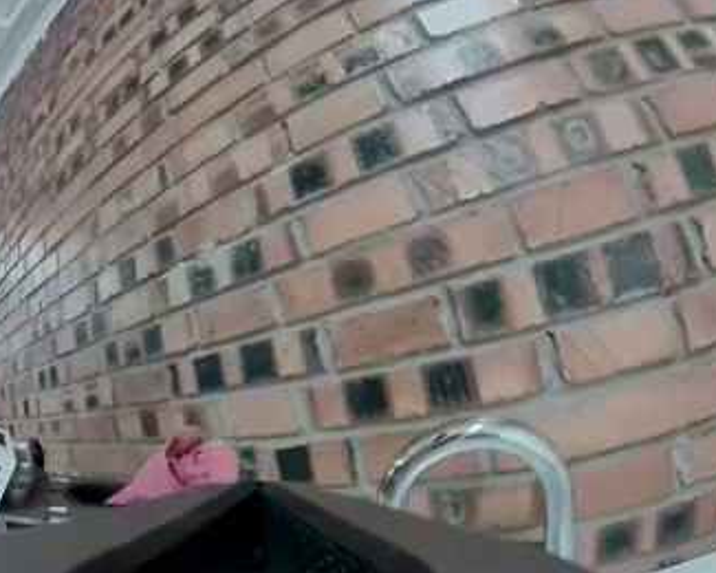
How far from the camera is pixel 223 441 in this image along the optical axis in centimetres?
36.5

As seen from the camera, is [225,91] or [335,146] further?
[225,91]

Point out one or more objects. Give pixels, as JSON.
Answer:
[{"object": "faucet", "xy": [560, 510]}]

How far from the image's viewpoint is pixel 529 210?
0.989 feet

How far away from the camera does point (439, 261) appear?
0.319 meters

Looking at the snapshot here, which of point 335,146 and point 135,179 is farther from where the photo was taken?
point 135,179

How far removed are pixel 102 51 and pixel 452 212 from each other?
2.706 feet

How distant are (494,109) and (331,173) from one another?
175mm

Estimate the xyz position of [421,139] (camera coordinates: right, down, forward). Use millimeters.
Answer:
(67, -145, 333)

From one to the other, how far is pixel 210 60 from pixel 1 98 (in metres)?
1.433

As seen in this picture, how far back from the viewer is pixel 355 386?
0.329 meters

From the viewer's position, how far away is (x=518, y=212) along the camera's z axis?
11.97 inches

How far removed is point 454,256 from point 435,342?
80 millimetres

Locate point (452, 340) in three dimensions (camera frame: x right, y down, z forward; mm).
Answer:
(87, 48, 310)

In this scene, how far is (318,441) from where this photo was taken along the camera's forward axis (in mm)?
333

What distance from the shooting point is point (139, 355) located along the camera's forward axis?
1.367 ft

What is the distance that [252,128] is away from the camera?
391mm

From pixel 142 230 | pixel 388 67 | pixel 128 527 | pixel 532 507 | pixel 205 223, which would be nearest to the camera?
pixel 128 527
